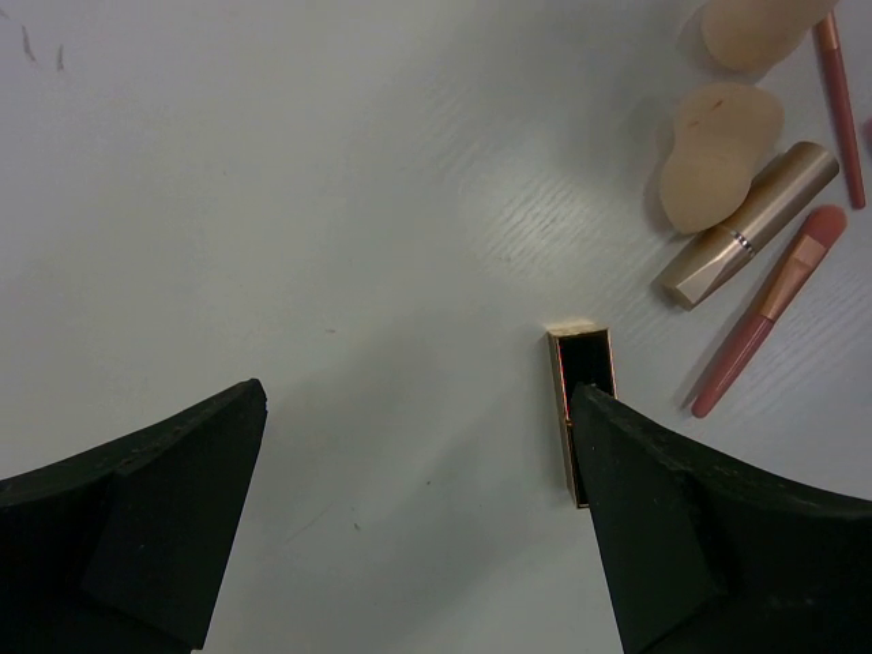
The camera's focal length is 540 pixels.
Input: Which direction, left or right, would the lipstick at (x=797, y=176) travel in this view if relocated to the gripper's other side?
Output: left
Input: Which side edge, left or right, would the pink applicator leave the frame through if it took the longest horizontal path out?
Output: left
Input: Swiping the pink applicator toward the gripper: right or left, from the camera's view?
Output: left
